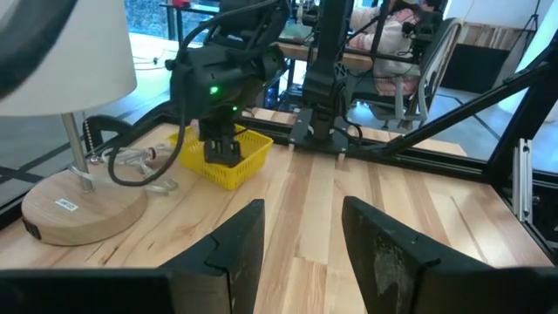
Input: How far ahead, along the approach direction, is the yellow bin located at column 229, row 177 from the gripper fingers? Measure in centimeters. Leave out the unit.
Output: 31.9
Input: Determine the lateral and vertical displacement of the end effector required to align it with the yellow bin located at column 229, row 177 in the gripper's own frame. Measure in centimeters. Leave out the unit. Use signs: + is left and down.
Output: (9.3, 12.6)
